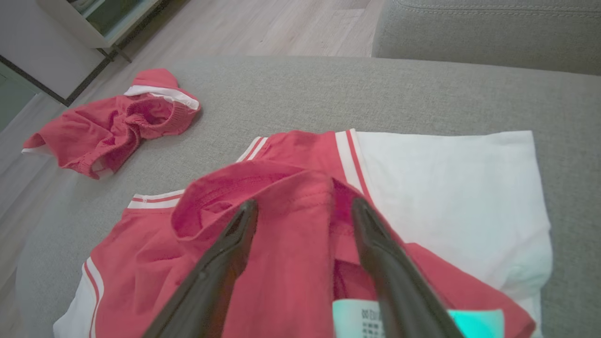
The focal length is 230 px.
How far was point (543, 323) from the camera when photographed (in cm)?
10.7

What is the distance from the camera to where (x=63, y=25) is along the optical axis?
1.423m

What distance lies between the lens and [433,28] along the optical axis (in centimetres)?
33.2

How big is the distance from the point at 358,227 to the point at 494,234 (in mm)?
94

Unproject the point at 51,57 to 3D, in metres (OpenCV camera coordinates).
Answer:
(-1.681, -0.876, 1.450)

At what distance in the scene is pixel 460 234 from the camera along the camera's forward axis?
134 millimetres

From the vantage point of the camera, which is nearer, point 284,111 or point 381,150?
point 381,150

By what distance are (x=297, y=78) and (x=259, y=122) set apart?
0.250 feet

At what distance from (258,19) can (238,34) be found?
13.1 centimetres

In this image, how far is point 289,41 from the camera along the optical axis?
101.2cm

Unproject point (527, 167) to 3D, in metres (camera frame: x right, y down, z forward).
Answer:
(0.140, -0.013, 0.139)

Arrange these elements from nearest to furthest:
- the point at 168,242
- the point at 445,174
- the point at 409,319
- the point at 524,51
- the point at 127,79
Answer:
1. the point at 409,319
2. the point at 445,174
3. the point at 168,242
4. the point at 524,51
5. the point at 127,79

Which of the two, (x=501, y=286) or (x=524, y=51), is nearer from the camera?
(x=501, y=286)

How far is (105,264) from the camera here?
22.0cm

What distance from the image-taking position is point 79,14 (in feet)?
4.035

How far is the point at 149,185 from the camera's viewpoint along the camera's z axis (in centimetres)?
26.4

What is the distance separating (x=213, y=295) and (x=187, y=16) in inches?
82.54
